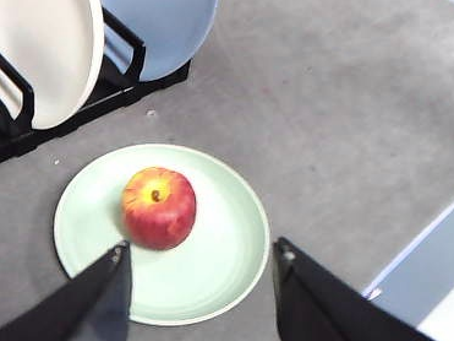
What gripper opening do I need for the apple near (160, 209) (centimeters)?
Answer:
Just about 6.8 cm.
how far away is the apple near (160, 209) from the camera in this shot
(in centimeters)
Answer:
I'd estimate 48.6 cm.
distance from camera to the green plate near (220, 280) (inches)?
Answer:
Somewhere near 20.2 in.
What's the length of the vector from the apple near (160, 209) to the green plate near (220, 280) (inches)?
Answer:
I get 3.6 in.
